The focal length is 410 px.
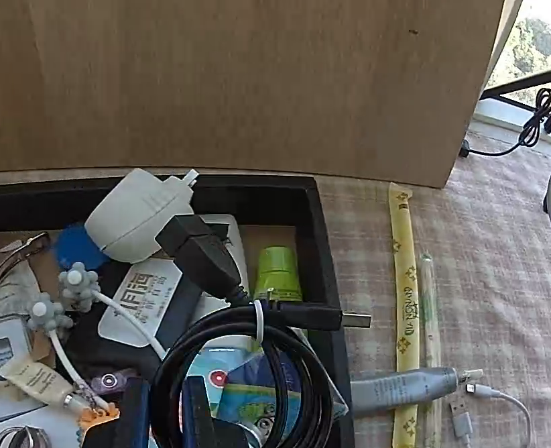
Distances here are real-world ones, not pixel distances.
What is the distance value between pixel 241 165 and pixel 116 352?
0.21 m

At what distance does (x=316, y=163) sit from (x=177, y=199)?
6.42 inches

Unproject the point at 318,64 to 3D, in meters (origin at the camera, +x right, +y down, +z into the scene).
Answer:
(0.040, -0.127, 0.314)

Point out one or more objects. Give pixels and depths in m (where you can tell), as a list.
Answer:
- checked cloth (541, 363)
- wooden board (173, 1): 0.265 m

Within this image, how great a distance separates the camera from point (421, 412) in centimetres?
27.2

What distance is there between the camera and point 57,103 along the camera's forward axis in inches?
11.91

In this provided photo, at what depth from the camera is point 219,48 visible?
0.30 m

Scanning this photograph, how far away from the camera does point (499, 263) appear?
1.223 ft

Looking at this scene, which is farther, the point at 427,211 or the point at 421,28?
the point at 427,211

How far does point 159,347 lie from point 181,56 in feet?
0.71

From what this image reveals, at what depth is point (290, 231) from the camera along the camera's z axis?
13.47 inches

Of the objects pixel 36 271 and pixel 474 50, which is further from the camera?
pixel 474 50

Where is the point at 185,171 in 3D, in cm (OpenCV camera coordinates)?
(-8.0, -4.8, 36.5)

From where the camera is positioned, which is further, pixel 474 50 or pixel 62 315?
pixel 474 50

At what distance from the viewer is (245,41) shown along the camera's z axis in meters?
0.29

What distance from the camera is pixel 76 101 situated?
30.5 centimetres

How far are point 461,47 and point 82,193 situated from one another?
1.102 feet

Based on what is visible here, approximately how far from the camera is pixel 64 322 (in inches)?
8.69
